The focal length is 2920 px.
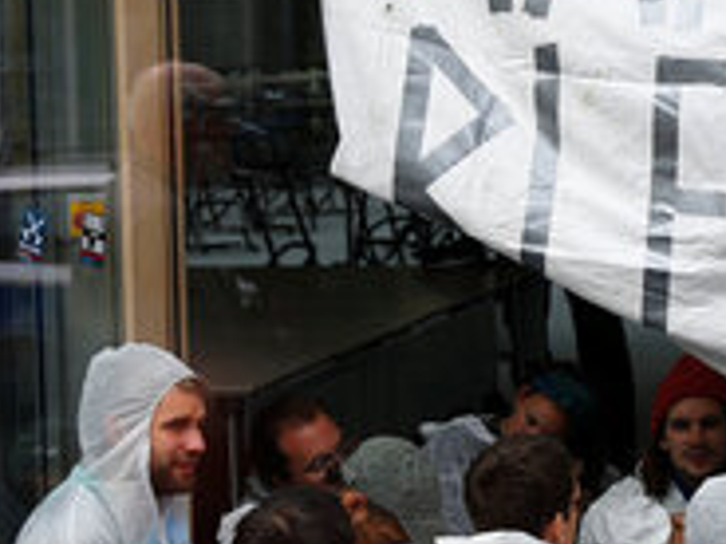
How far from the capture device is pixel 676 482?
680 centimetres

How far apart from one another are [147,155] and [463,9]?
48.0 inches

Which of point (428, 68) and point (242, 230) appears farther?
point (242, 230)

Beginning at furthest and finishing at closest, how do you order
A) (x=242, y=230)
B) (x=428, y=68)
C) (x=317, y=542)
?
(x=242, y=230) > (x=428, y=68) > (x=317, y=542)

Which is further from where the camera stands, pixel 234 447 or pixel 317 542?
pixel 234 447

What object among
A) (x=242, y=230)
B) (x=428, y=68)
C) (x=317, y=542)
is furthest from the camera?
(x=242, y=230)

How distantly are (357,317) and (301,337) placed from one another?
0.65 feet

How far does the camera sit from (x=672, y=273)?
607 cm

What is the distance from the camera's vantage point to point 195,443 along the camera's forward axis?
614cm

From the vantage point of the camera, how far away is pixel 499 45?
619cm

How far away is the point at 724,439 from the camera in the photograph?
683 cm

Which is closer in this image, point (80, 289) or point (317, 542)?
point (317, 542)

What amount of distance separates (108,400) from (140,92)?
113 centimetres

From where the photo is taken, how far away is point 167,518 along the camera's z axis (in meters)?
6.17

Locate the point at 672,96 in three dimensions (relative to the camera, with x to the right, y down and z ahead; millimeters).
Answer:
(646, -368, 6085)

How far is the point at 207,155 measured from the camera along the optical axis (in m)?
7.34

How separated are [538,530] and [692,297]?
667mm

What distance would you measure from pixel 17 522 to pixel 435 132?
4.60 ft

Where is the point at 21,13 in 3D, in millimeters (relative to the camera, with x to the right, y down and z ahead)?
(-794, -603, 6976)

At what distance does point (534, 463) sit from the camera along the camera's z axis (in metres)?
5.72

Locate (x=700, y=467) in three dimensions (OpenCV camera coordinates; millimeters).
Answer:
(789, 457, 6794)

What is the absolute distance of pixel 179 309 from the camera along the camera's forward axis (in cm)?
729

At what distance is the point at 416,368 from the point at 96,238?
1.04m
